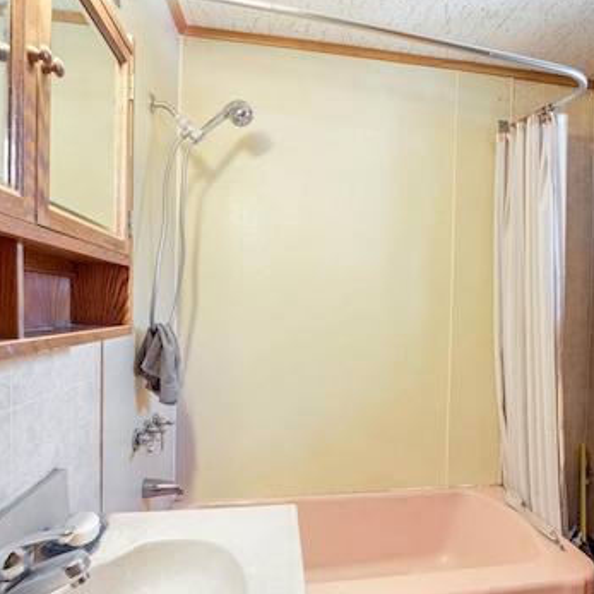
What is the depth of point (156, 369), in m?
1.344
